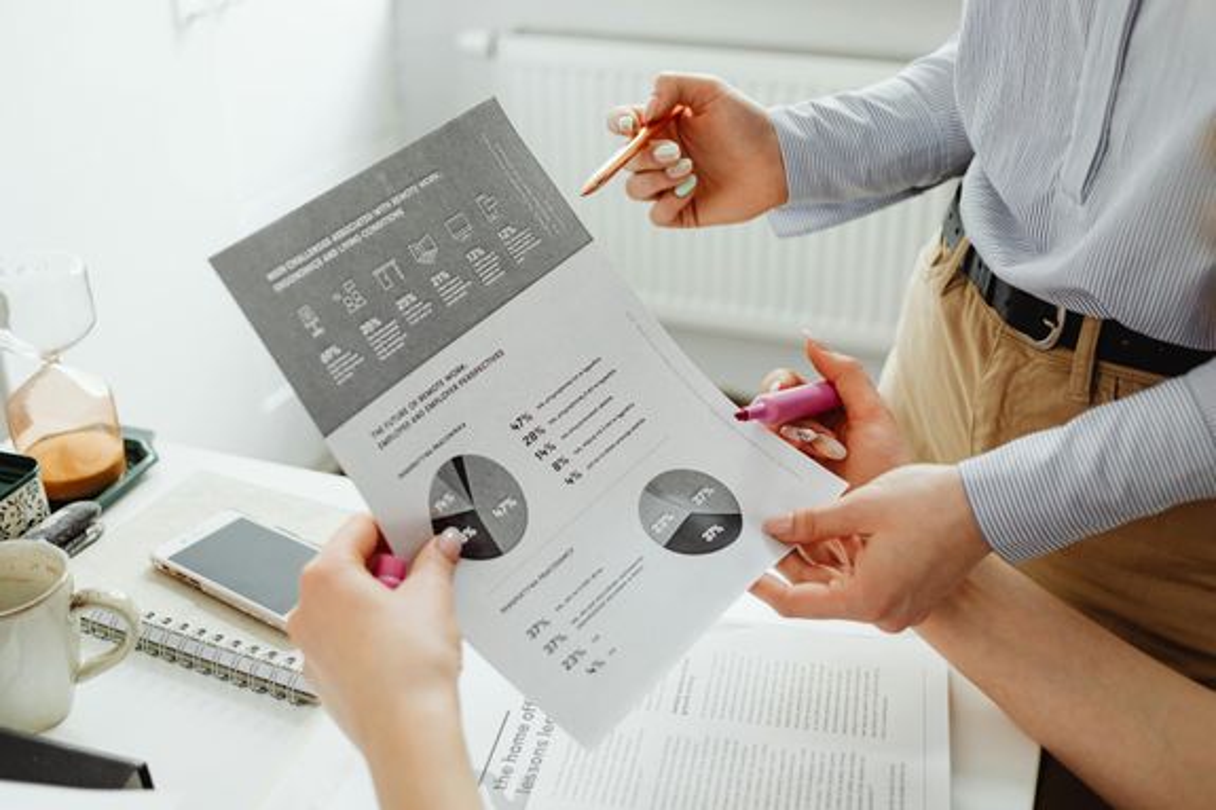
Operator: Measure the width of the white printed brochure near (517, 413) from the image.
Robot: 7.0 in.
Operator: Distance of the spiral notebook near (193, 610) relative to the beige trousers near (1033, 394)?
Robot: 20.5 in.
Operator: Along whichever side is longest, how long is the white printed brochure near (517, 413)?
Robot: 11.7 in.
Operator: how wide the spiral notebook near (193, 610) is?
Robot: 6.2 in.
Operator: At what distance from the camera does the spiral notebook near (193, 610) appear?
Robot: 44.1 in.
